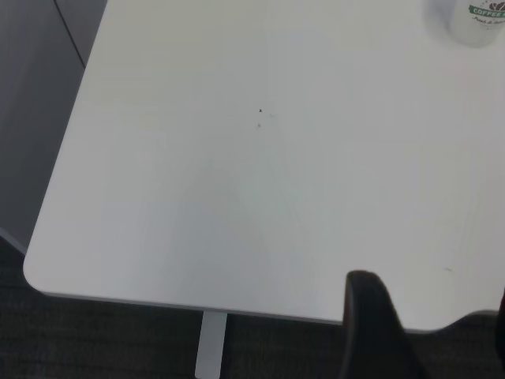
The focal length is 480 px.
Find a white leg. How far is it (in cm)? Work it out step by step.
Location: (213, 331)
Edge pixels: (199, 344), (222, 347)
Apparent span = √((222 − 199)² + (347 − 344)²) = 23 px
Real span ≈ 6.0 cm
Depth = focal length × real span / apparent span = 480 × 6.0 / 23 = 125.2 cm
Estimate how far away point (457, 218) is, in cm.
50.4
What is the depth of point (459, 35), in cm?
60.1
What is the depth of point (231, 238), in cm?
49.8
